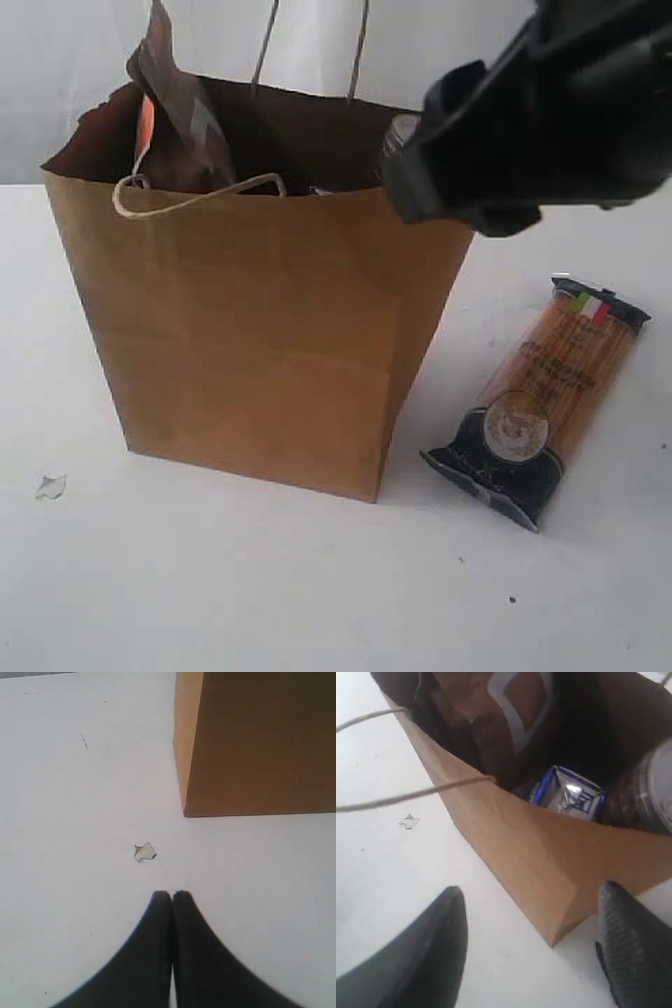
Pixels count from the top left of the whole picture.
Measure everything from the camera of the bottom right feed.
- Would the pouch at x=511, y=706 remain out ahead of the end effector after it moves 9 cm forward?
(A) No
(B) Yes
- B
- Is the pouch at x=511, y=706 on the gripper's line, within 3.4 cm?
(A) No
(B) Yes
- A
